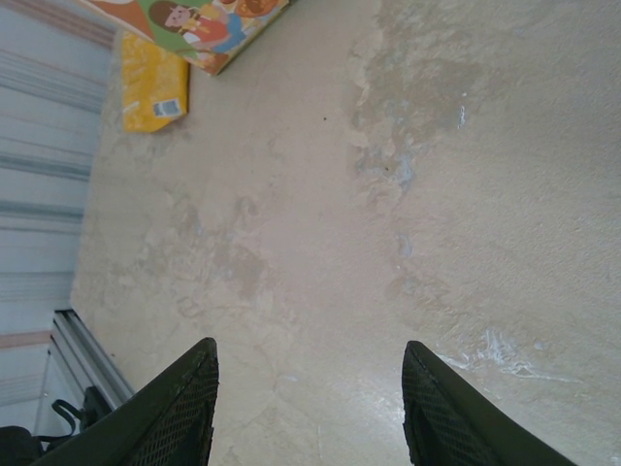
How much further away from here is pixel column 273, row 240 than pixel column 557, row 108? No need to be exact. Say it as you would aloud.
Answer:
Thirteen centimetres.
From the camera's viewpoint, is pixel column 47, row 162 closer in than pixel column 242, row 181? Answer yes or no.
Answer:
No.
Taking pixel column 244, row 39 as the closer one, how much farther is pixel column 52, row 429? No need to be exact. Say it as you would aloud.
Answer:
Thirty-four centimetres.
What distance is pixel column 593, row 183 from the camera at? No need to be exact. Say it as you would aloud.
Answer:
Seventeen centimetres.
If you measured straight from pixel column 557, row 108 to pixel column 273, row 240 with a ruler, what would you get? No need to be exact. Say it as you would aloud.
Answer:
Twenty centimetres.
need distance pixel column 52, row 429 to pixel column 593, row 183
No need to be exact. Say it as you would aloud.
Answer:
Eighty-two centimetres.
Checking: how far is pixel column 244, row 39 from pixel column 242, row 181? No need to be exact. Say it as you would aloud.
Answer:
Twelve centimetres.
